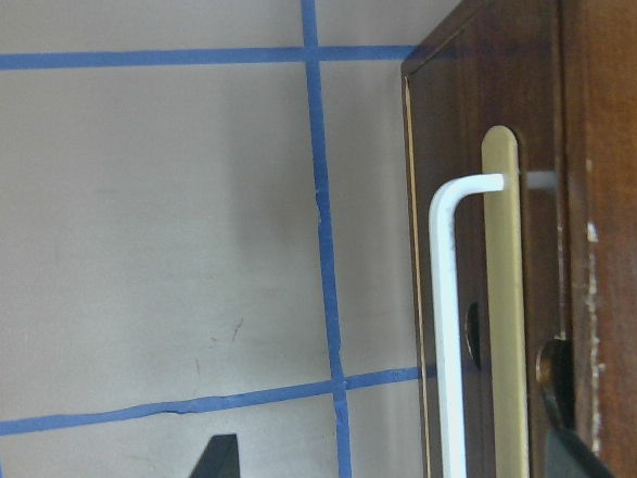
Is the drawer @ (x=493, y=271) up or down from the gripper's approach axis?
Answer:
up
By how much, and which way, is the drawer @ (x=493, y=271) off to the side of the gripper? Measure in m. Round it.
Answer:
0.06m to the right
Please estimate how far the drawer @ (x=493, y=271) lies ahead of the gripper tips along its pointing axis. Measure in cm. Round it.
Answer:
9cm
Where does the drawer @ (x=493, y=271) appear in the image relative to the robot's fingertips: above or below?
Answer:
above
